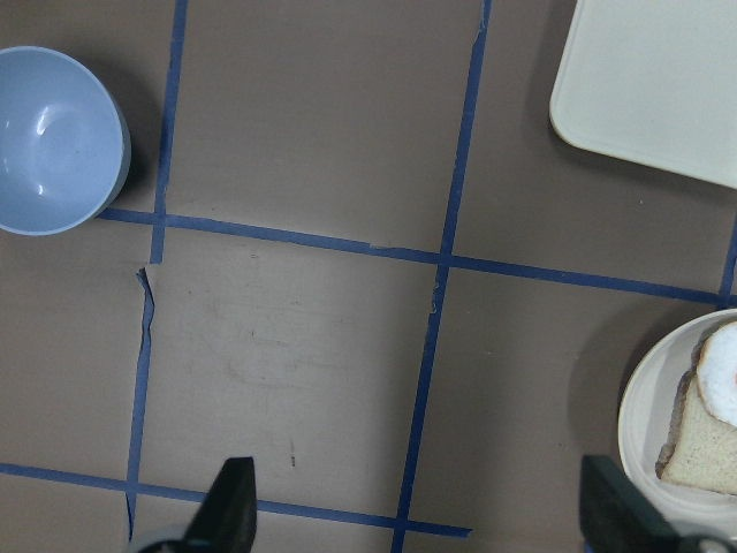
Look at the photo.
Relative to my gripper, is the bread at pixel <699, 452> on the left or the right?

Right.

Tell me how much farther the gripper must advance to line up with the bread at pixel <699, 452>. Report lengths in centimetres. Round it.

28 centimetres.

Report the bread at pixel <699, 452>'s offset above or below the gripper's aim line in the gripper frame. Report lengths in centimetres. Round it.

Down 12 centimetres.

